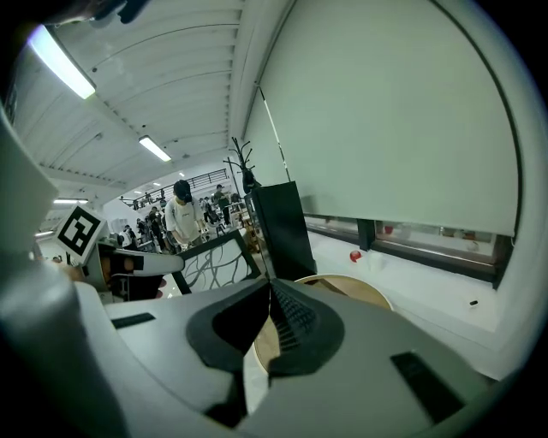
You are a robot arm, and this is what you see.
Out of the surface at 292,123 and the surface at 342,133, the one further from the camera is the surface at 292,123.
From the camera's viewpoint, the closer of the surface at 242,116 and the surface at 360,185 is the surface at 360,185.
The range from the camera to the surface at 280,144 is 4.7 ft.
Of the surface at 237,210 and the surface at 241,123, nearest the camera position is the surface at 241,123.
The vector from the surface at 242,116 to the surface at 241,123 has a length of 0.8 ft.
